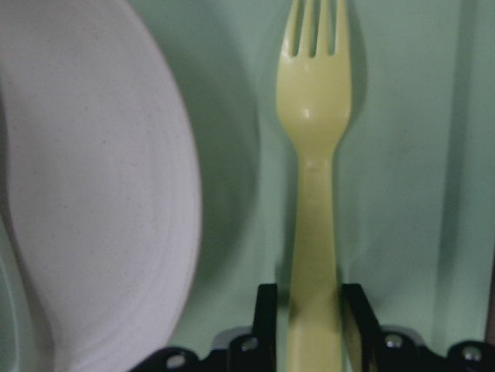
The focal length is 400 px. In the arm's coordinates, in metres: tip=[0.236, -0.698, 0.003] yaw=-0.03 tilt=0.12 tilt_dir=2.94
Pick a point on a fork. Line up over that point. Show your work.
Fork: at (313, 81)
Where the gripper would land: (309, 309)
Error right in the picture ≈ 0.003 m
Error up in the picture ≈ 0.088 m
Picture right, in the arm's axes = (cos(yaw), sin(yaw)) = (cos(-0.03), sin(-0.03)) = (1.000, -0.030)
Picture up, in the arm's axes = (-sin(yaw), cos(yaw)) = (0.030, 1.000)
Move = error right * picture right + error up * picture up = 0.003 * (1.000, -0.030) + 0.088 * (0.030, 1.000) = (0.006, 0.088) m
Target = tip + move = (0.236, -0.698) + (0.006, 0.088) = (0.242, -0.610) m
Distance to move = sqrt(0.006^2 + 0.088^2) = 0.088 m
Lined up before moving (within 0.02 m)? 0.088 >= 0.02, so no
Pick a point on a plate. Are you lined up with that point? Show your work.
Plate: at (101, 189)
Where the gripper would land: (309, 309)
Error right in the picture ≈ -0.081 m
Error up in the picture ≈ 0.050 m
Picture right, in the arm's axes = (cos(yaw), sin(yaw)) = (cos(-0.03), sin(-0.03)) = (1.000, -0.030)
Picture up, in the arm's axes = (-sin(yaw), cos(yaw)) = (0.030, 1.000)
Move = error right * picture right + error up * picture up = -0.081 * (1.000, -0.030) + 0.050 * (0.030, 1.000) = (-0.080, 0.052) m
Target = tip + move = (0.236, -0.698) + (-0.080, 0.052) = (0.156, -0.646) m
Distance to move = sqrt((-0.080)^2 + 0.052^2) = 0.095 m
Lined up (within 0.02 m)? 0.095 >= 0.02, so no
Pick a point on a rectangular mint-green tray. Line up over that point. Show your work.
Rectangular mint-green tray: at (419, 158)
Where the gripper would land: (309, 309)
Error right in the picture ≈ 0.041 m
Error up in the picture ≈ 0.060 m
Picture right, in the arm's axes = (cos(yaw), sin(yaw)) = (cos(-0.03), sin(-0.03)) = (1.000, -0.030)
Picture up, in the arm's axes = (-sin(yaw), cos(yaw)) = (0.030, 1.000)
Move = error right * picture right + error up * picture up = 0.041 * (1.000, -0.030) + 0.060 * (0.030, 1.000) = (0.043, 0.059) m
Target = tip + move = (0.236, -0.698) + (0.043, 0.059) = (0.279, -0.639) m
Distance to move = sqrt(0.043^2 + 0.059^2) = 0.073 m
Lined up before moving (within 0.02 m)? 0.073 >= 0.02, so no
